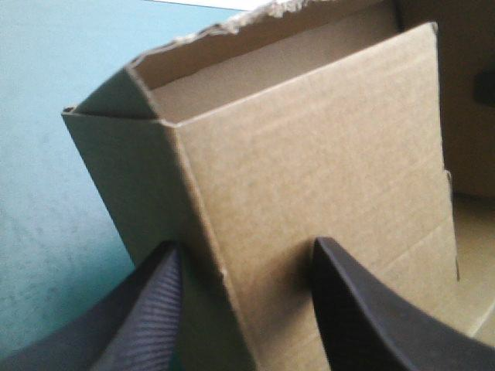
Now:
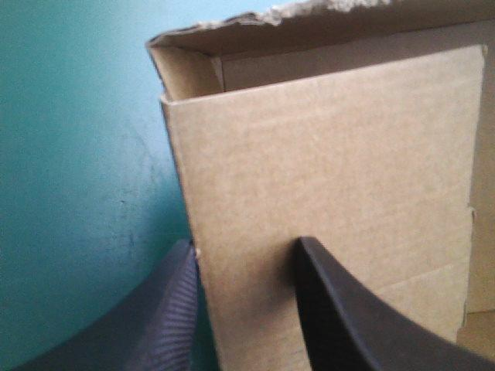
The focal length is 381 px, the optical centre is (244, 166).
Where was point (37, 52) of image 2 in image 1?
out of view
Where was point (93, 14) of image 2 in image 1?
out of view
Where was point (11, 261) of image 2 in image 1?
out of view
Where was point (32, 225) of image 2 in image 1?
out of view
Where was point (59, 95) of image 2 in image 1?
out of view
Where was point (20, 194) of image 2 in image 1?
out of view
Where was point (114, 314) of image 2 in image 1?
on the gripper
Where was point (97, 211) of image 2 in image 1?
out of view
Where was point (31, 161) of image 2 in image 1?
out of view
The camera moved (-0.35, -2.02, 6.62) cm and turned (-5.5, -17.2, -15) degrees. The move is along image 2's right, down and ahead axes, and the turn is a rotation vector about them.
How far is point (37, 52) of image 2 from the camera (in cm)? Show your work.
Match in image 1: out of view, so can't triangulate
Depth ≈ 30.3 cm
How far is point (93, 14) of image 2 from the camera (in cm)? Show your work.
Match in image 1: out of view, so can't triangulate
Depth ≈ 32.5 cm
